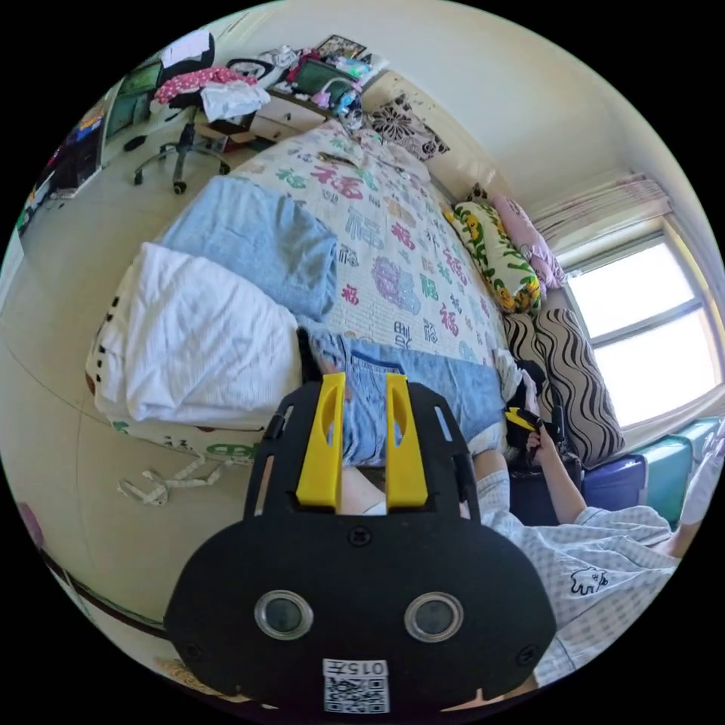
ok so the point at <254, 374> and the point at <421, 195>, which one is further away from the camera in this shot
the point at <421, 195>

What distance separates the point at <541, 377> from the camera?
994 millimetres

Estimate the distance that separates the point at <358, 282> and the point at <408, 347>.
203 millimetres

Which one is deeper in the image, the point at <358, 282> or the point at <519, 337>?
the point at <519, 337>

What's the distance to the point at <390, 319> from the camera position?
519 millimetres

I want to know how far the point at <254, 374> is from the point at <519, 337>.
1560 millimetres

The point at <408, 347>: more than 1000 millimetres from the lens or not? True or false?
false

Tell me the distance between the point at <541, 377> and the point at <390, 319>.
1091 millimetres

